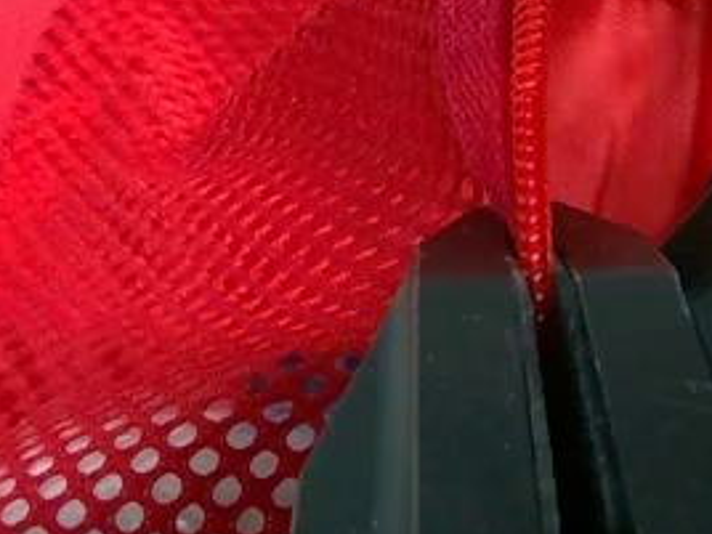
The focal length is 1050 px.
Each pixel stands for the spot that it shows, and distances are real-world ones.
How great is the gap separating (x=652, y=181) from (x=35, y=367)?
0.083 m

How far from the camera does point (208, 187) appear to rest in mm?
152

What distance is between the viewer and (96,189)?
0.164m

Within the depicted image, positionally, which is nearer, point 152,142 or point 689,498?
point 689,498

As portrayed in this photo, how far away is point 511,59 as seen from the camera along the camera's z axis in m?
0.091

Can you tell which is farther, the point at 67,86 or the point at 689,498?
the point at 67,86

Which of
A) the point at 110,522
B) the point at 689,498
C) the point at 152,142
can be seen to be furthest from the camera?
the point at 152,142

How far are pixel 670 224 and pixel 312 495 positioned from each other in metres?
0.079

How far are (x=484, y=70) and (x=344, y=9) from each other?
59mm

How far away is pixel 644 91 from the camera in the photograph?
0.139 m

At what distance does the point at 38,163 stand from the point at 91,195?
15mm

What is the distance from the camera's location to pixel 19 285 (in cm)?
15.2

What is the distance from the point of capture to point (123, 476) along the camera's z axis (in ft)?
0.408

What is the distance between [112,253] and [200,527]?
4.7cm

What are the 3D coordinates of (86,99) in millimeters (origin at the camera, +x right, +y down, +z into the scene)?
(-46, -29, 179)

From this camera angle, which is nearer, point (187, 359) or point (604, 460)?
point (604, 460)

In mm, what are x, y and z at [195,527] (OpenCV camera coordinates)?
(-17, 28, 120)

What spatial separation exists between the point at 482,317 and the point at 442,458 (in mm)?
12

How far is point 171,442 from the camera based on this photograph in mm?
125

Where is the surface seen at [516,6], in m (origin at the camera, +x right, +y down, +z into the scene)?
(0.015, -0.024, 0.092)

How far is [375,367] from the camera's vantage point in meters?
0.072

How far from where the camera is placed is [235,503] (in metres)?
0.120

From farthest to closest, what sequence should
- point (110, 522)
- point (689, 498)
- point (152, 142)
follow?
point (152, 142)
point (110, 522)
point (689, 498)
